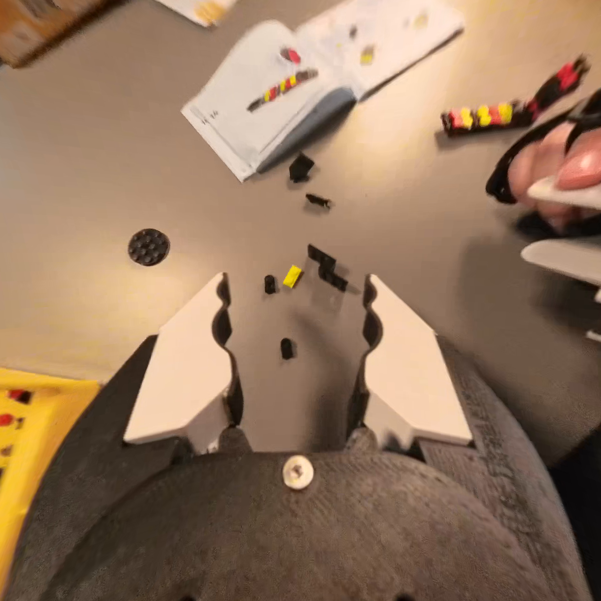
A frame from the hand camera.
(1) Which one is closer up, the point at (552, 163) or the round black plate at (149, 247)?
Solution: point at (552, 163)
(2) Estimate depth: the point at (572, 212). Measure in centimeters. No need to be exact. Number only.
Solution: 13
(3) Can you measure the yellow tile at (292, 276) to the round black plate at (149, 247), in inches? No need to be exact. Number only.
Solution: 5
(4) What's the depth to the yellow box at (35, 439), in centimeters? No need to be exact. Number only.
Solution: 13
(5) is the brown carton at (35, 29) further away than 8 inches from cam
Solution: Yes
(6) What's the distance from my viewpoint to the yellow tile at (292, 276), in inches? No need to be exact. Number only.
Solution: 8
